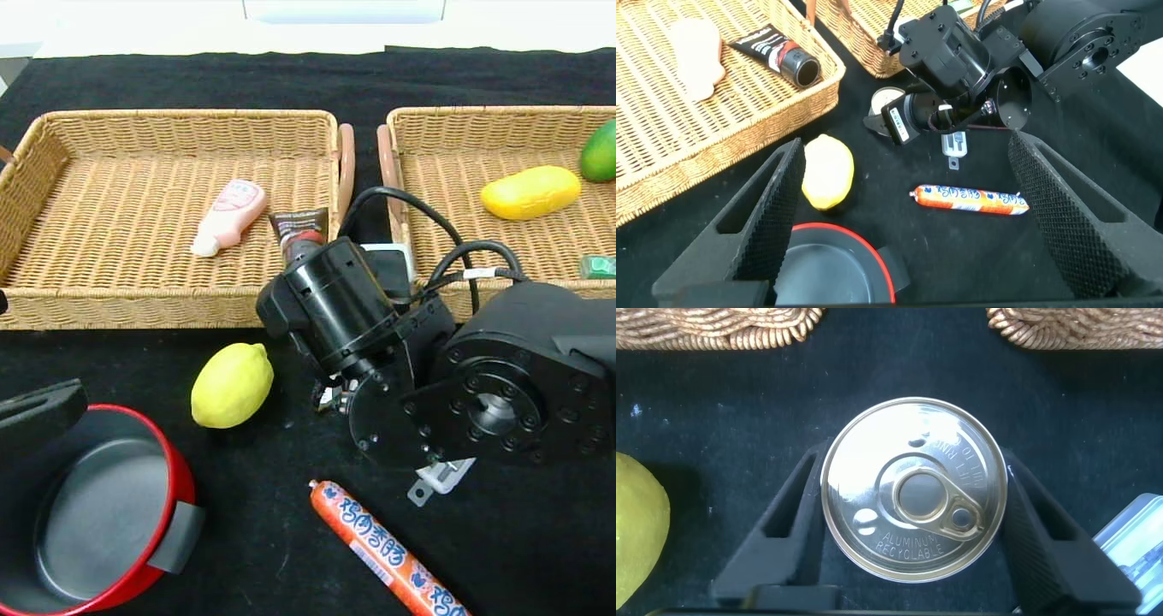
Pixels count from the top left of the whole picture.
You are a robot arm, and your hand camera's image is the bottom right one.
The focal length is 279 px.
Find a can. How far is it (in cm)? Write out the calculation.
Position in the image: (914, 489)
Endpoints: (821, 489), (1006, 489)
Size in pixels = 1006 - 821 = 185 px
Real size ≈ 6.9 cm
Depth = focal length × real size / size in pixels = 279 × 6.9 / 185 = 10.4 cm
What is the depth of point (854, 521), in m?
0.103
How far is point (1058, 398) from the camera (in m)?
0.127
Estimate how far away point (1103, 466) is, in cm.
13.0
